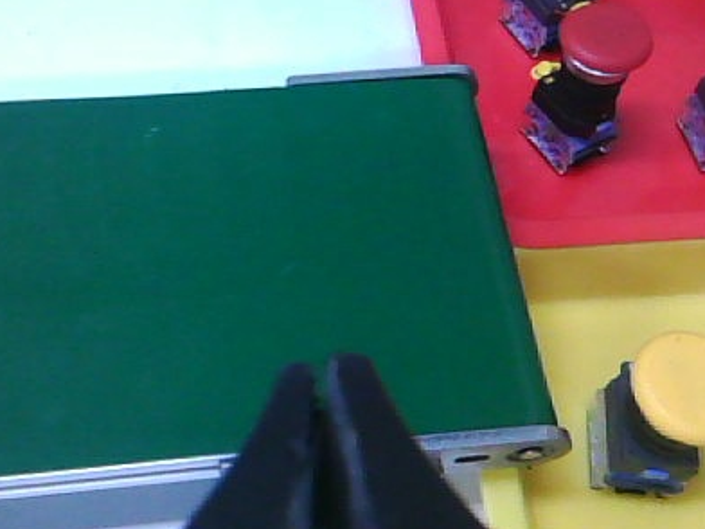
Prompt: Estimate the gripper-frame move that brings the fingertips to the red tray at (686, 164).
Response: right by 17.0 cm, down by 6.8 cm and forward by 30.5 cm

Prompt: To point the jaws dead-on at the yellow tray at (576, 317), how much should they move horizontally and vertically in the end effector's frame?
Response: right by 10.6 cm and down by 11.5 cm

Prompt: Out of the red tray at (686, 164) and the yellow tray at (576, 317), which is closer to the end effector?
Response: the yellow tray

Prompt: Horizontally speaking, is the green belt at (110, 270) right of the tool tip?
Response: nope

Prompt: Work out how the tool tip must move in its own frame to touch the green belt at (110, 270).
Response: left by 7.7 cm, down by 6.6 cm and forward by 18.4 cm

